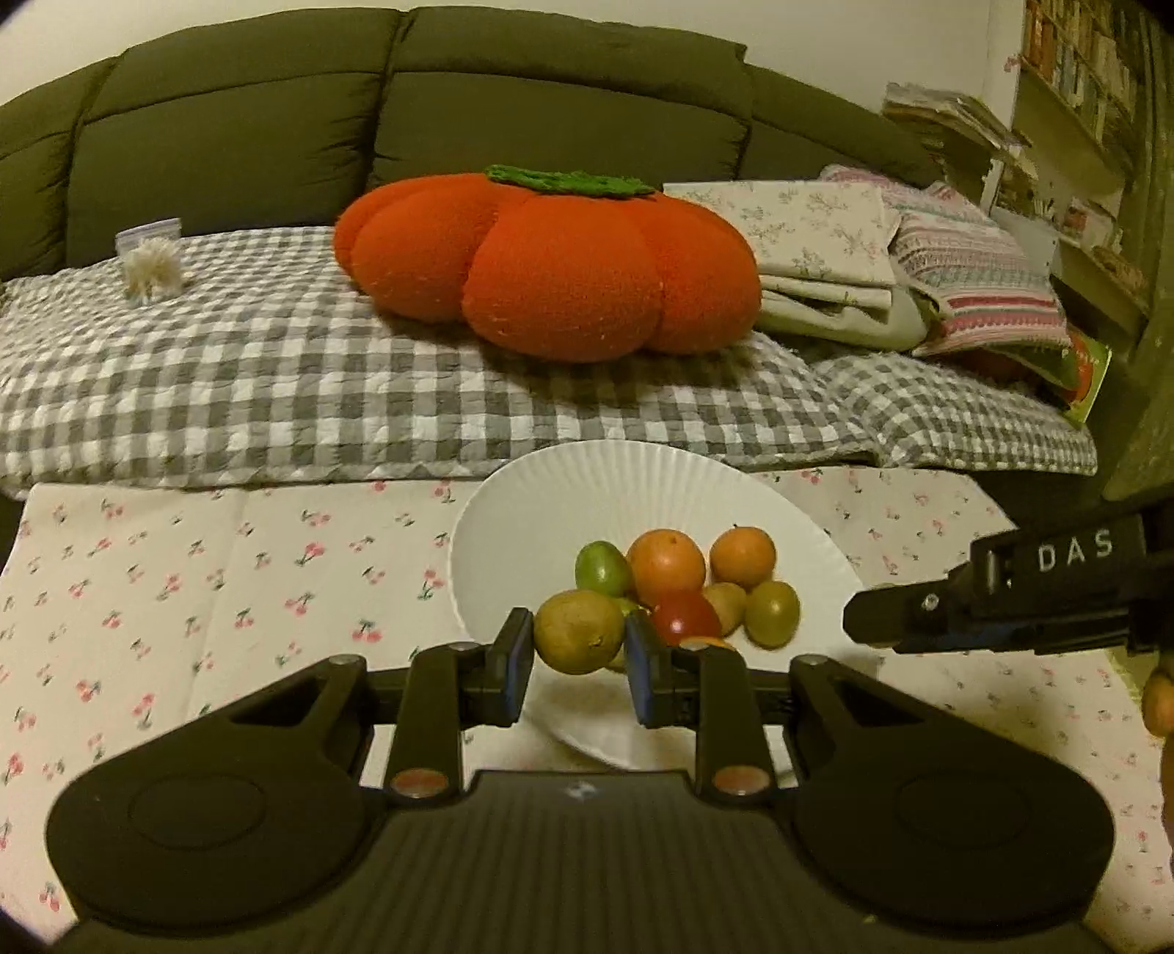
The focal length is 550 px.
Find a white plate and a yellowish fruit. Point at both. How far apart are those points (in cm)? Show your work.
White plate: at (519, 531), depth ≈ 26.9 cm
Yellowish fruit: at (727, 597), depth ≈ 26.0 cm
Offset in the image plane ≈ 10.7 cm
Depth offset = 26.9 - 26.0 = 0.9 cm
Distance = sqrt(offset in the image plane^2 + depth offset^2) = sqrt(10.7^2 + 0.9^2) = 10.7 cm
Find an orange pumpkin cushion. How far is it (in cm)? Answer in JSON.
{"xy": [556, 273], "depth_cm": 31.5}
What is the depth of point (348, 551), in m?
0.283
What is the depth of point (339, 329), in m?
0.351
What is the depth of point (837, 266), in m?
0.529
